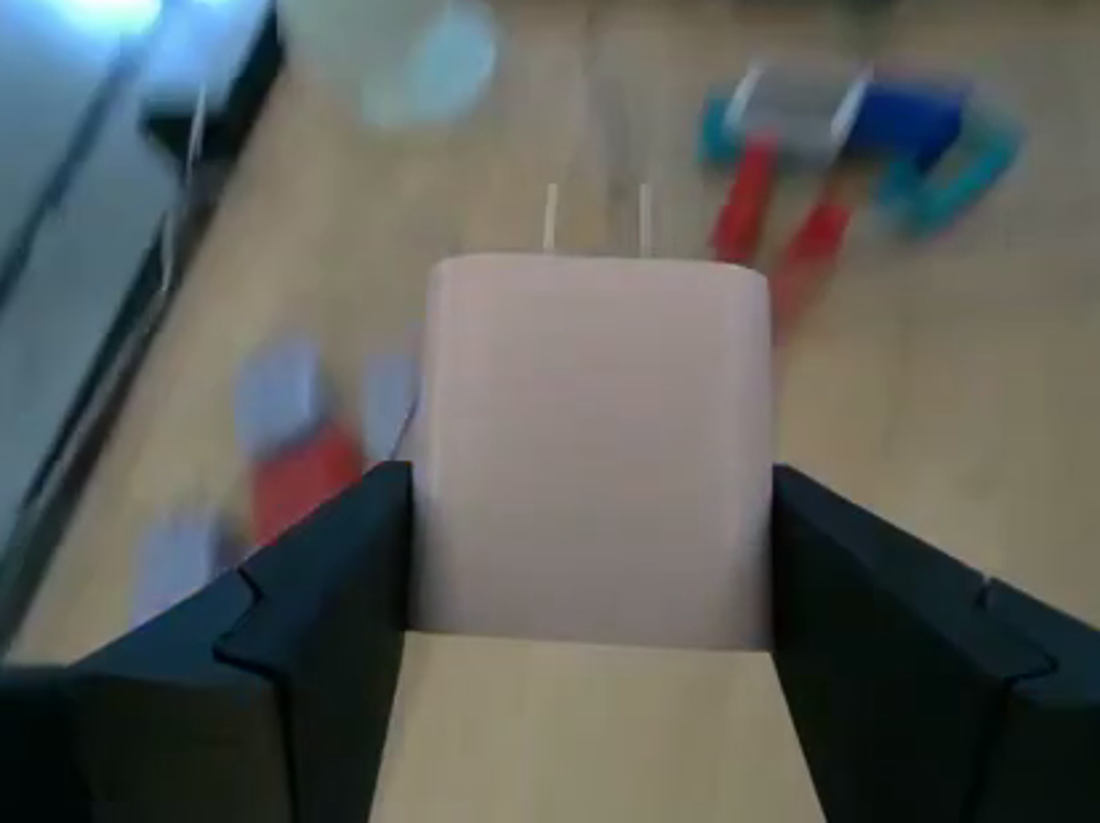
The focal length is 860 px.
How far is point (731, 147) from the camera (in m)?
0.479
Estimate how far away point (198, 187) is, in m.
0.577
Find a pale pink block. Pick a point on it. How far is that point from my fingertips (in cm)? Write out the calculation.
Where the fingertips would meet: pixel (577, 502), depth ≈ 11.0 cm
Pale pink block: pixel (587, 440), depth ≈ 9.9 cm
Ahead = object depth - fingertip depth = 9.9 - 11.0 = -1.1 cm
Right of the fingertips ≈ 0.0 cm
Down from the fingertips ≈ -0.9 cm
Straight-line distance = √(ahead² + right² + down²) = √((-1.1)² + 0.0² + (-0.9)²) = 1.4 cm
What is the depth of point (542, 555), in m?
0.096
